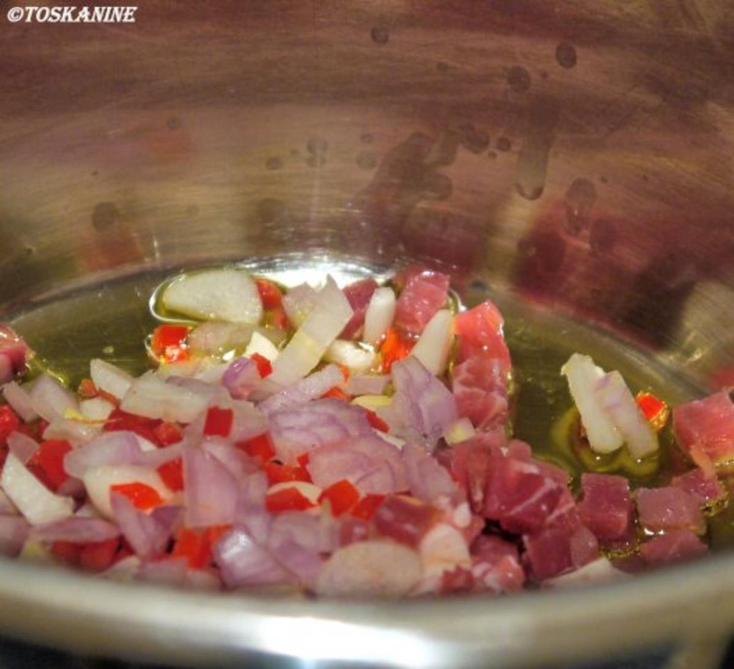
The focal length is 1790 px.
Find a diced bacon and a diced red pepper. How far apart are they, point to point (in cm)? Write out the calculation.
Diced bacon: pixel (481, 390), depth ≈ 29.1 cm
Diced red pepper: pixel (132, 425), depth ≈ 27.9 cm
Gap in the image plane ≈ 5.5 cm
Depth gap = 29.1 - 27.9 = 1.2 cm
Distance = sqrt(gap in the image plane^2 + depth gap^2) = sqrt(5.5^2 + 1.2^2) = 5.6 cm
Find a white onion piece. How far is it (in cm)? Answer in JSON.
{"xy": [312, 335], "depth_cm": 30.3}
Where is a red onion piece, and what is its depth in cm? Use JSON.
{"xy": [315, 426], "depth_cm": 27.4}
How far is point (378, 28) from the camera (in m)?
0.322
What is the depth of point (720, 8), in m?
0.306
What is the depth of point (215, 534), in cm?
25.3
